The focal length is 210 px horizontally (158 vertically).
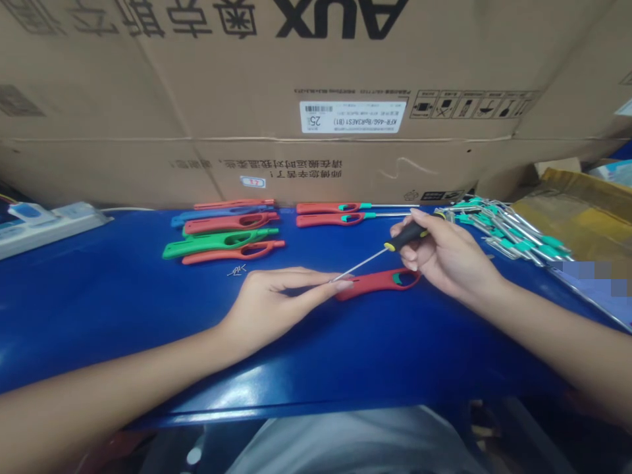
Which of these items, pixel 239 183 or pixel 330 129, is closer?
pixel 330 129

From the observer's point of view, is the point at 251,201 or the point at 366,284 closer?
the point at 366,284

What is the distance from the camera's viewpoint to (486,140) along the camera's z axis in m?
0.326

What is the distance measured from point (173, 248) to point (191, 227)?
0.057 m

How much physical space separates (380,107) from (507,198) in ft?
1.318

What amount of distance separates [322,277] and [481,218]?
400 millimetres

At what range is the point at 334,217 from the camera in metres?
0.404

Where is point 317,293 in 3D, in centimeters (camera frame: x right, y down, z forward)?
(0.1, 7.1, 20.0)

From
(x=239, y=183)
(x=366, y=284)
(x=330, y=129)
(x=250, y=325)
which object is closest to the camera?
(x=250, y=325)

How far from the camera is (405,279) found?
0.290 metres

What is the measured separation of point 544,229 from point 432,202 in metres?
0.204

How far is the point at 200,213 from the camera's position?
397 mm

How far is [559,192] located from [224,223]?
57.4cm

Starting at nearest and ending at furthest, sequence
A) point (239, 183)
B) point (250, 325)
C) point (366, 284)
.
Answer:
1. point (250, 325)
2. point (366, 284)
3. point (239, 183)

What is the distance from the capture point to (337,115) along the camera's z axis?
29.3 centimetres

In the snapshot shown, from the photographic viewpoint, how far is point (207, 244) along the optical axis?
1.067ft

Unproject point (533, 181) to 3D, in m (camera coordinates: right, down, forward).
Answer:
(0.454, -0.154, 0.415)

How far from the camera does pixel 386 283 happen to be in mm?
282

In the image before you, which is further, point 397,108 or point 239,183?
point 239,183

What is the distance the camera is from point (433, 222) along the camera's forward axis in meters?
0.202

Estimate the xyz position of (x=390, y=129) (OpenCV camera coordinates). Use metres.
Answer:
(0.113, -0.213, 0.311)

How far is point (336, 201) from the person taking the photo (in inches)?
17.47

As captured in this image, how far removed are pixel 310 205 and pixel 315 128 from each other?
17.2 cm
